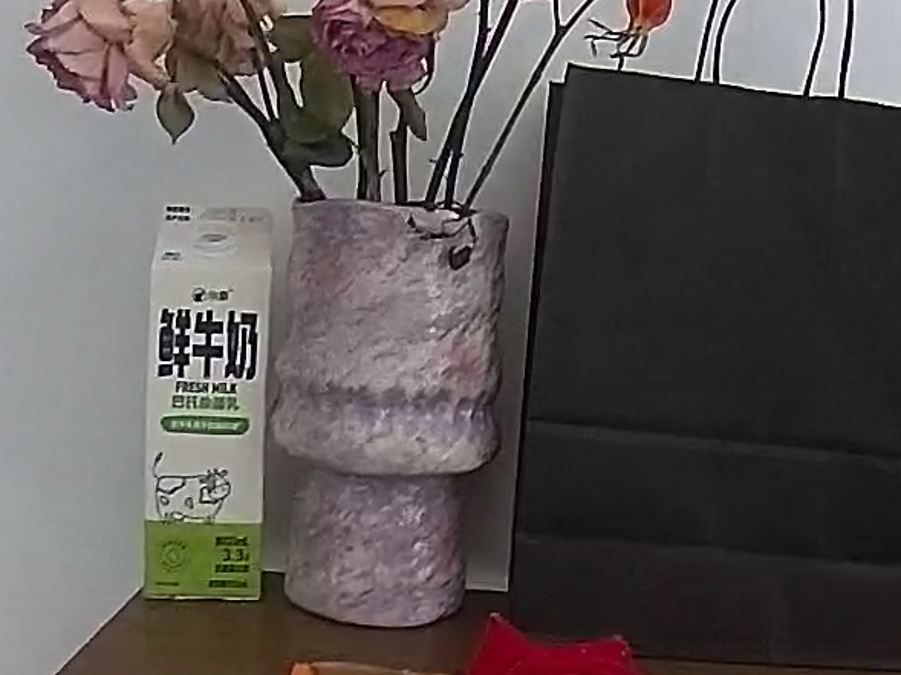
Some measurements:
- If one sentence says the black paper bag @ column 753, row 374 is not left of centre and another says the black paper bag @ column 753, row 374 is not right of centre, which sentence is wrong, the second or the first?
= the second
- Which side should I shove the black paper bag @ column 753, row 374 from, right or left, so it slides out of the frame across the closer side edge?
= left
